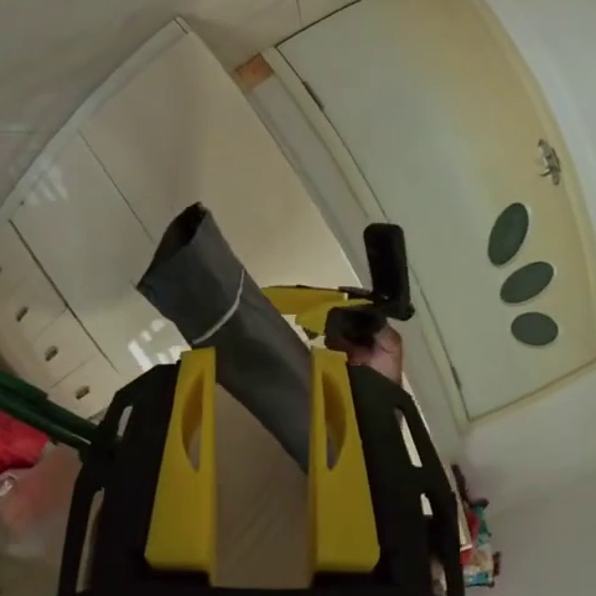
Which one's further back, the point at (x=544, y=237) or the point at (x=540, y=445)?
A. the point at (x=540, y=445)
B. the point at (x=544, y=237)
A. the point at (x=540, y=445)
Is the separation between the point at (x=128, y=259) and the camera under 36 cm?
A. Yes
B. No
B. No
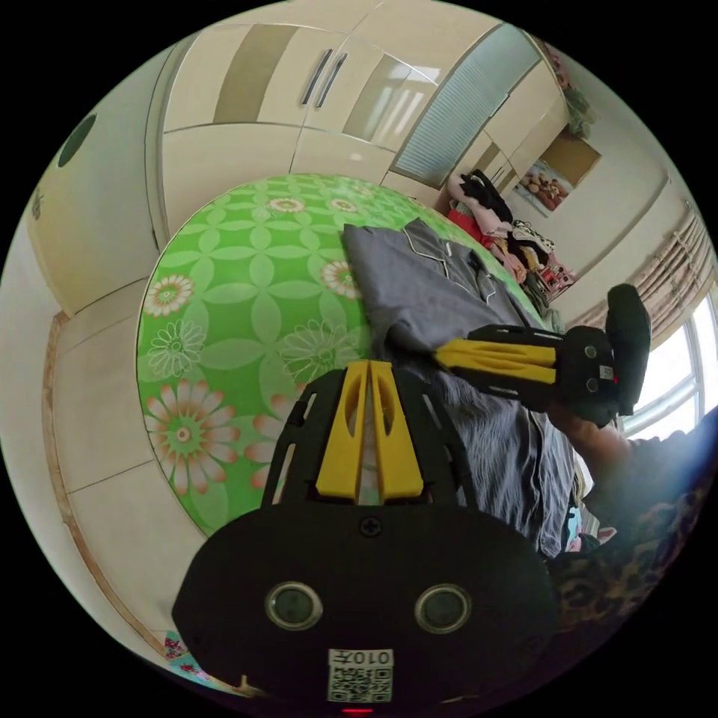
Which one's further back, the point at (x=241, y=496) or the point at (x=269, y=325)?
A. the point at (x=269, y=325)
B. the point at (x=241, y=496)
A. the point at (x=269, y=325)
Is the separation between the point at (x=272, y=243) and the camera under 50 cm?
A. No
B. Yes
B. Yes
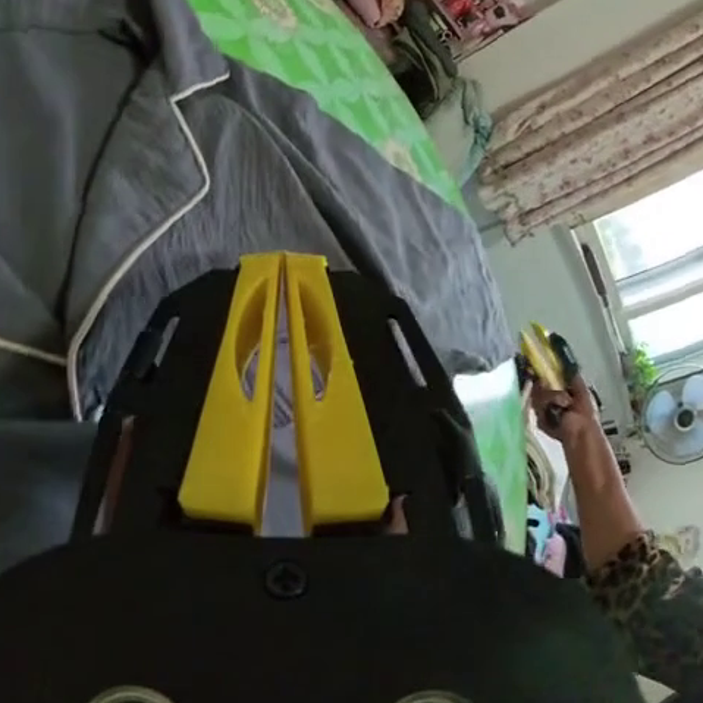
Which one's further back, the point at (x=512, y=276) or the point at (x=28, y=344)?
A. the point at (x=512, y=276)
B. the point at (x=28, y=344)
A. the point at (x=512, y=276)
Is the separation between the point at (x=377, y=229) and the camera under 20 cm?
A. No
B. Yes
A. No
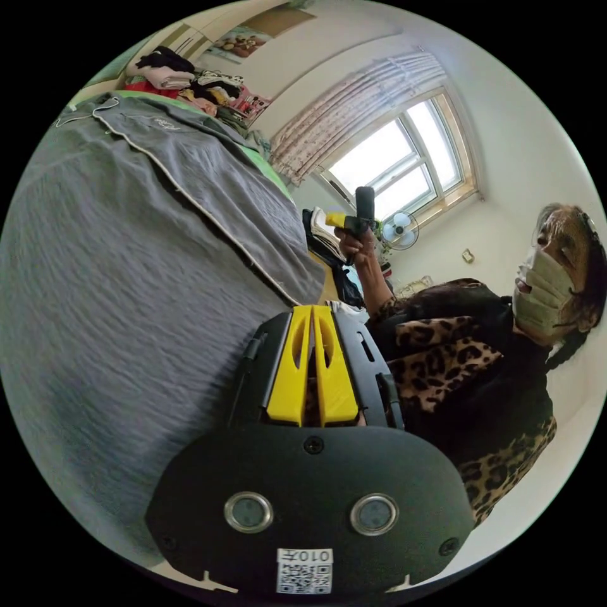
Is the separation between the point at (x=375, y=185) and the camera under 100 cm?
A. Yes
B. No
B. No
